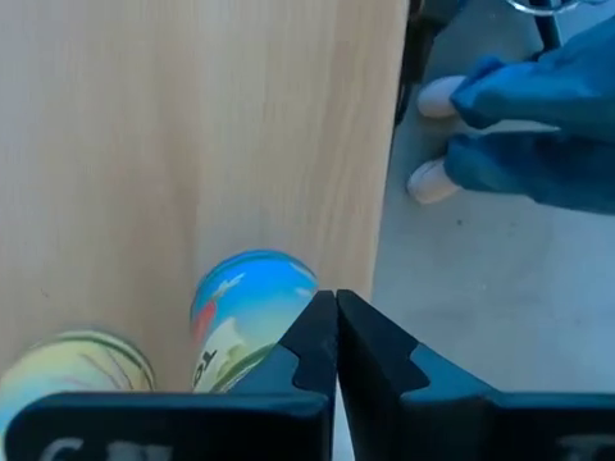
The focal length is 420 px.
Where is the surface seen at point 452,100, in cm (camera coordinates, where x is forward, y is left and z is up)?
(110.8, -38.2, 34.3)

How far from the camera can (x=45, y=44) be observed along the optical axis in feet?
0.517

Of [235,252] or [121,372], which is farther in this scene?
[235,252]

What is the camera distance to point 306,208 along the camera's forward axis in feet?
0.657

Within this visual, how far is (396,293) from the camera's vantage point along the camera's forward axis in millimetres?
1313

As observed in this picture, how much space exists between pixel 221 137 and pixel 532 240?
144.3cm

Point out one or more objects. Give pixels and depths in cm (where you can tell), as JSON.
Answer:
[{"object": "blue-labelled can", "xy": [250, 301]}, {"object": "shelf", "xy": [135, 153], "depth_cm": 17.5}, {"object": "yellowish can", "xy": [71, 372], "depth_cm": 15.6}]

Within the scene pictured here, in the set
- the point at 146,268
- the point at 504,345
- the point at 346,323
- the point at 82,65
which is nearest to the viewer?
the point at 346,323

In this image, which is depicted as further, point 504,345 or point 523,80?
point 504,345

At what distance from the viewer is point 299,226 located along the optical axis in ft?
0.660

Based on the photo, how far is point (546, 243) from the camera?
1412 mm

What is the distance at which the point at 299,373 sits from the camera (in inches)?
2.46

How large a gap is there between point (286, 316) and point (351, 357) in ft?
0.217

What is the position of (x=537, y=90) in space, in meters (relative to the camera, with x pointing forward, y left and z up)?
(0.825, -0.449, 0.274)

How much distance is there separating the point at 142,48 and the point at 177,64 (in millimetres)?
15

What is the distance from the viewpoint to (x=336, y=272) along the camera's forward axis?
0.211 meters

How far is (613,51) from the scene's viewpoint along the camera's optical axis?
0.660 m

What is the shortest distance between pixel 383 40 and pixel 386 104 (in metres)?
0.028
